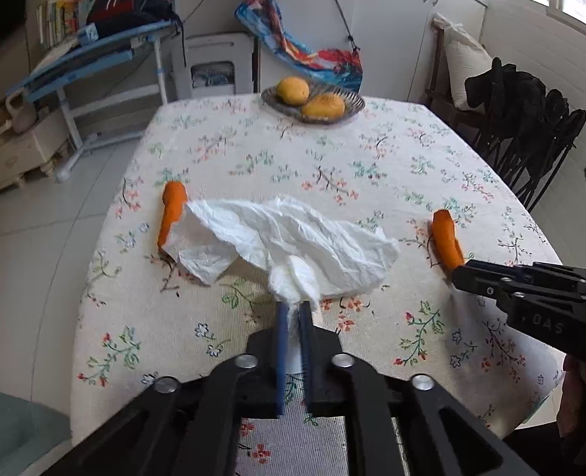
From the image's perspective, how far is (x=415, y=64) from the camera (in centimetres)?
100.6

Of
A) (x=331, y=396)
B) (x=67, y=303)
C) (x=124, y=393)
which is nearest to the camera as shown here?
(x=331, y=396)

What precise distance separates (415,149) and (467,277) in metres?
0.21

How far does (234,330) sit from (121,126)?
1577mm

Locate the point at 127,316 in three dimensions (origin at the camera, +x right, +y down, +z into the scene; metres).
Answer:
(-0.106, 0.050, 0.138)

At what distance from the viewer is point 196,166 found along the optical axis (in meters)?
0.24

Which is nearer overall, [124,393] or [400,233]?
[124,393]

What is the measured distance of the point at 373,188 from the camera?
24.1 cm

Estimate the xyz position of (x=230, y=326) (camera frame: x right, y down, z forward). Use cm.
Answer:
(-3.7, 5.2, 14.5)

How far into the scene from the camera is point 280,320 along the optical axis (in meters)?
0.10

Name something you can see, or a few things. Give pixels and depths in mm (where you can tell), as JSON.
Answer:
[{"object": "crumpled white tissue", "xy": [290, 232], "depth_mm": 150}, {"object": "flowered tablecloth", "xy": [374, 160], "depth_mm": 275}, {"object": "blue desk", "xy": [91, 54]}, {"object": "wire bowl", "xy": [353, 109]}]

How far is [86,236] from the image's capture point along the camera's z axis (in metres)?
0.70

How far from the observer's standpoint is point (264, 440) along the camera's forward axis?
0.10 metres

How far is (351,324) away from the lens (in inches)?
5.97

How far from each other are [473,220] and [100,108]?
1480 mm

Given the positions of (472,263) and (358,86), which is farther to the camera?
(358,86)

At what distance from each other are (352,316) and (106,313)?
0.16m

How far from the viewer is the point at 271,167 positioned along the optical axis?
0.816ft
